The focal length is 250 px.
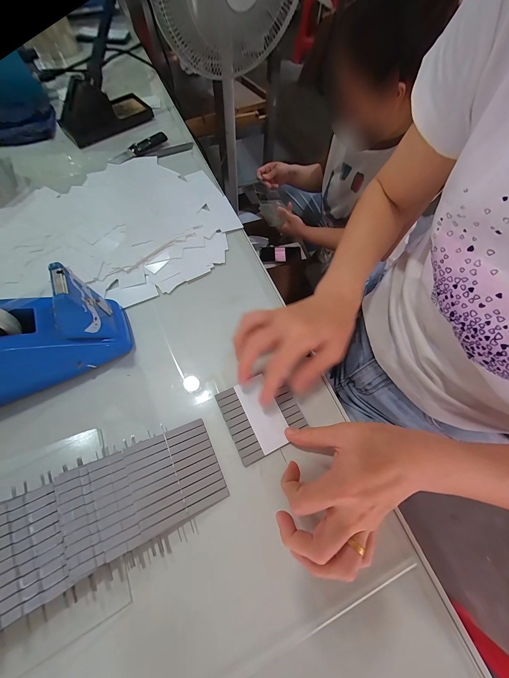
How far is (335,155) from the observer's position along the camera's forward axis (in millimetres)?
815

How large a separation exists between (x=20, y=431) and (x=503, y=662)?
1.115m

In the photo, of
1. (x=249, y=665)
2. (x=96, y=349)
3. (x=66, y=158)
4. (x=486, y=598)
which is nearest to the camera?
(x=249, y=665)

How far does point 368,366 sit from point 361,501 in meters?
0.209

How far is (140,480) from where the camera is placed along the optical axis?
0.762 feet

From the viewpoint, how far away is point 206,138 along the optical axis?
1.106m

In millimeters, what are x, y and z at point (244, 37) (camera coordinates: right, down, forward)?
(-26, -781, 654)

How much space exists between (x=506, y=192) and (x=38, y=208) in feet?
1.802

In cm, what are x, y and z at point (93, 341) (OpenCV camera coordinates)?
(-16.9, 0.2, 26.4)

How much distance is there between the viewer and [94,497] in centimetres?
21.9

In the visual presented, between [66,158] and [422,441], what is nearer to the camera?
[422,441]

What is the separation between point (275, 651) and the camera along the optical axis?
199 millimetres

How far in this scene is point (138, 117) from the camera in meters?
0.485

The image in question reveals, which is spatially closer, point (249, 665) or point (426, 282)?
point (249, 665)

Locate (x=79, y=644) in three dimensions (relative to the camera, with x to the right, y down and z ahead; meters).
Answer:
(-0.138, 0.241, 0.198)

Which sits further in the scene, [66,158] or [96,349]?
[66,158]

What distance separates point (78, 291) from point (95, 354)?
74mm

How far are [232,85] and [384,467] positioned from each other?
3.971 ft

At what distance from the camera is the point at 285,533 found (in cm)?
20.7

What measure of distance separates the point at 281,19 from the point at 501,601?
76.67 inches

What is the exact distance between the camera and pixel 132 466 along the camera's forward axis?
23.6 cm

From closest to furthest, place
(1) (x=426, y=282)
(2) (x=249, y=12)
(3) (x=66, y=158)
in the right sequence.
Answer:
(1) (x=426, y=282)
(3) (x=66, y=158)
(2) (x=249, y=12)

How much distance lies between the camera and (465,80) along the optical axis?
0.607 feet
